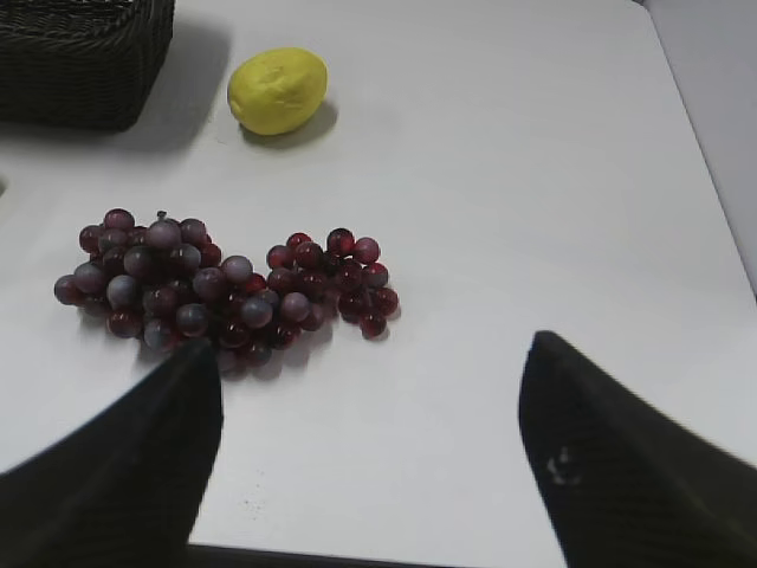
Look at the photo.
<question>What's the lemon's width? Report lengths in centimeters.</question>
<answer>7.8 cm</answer>
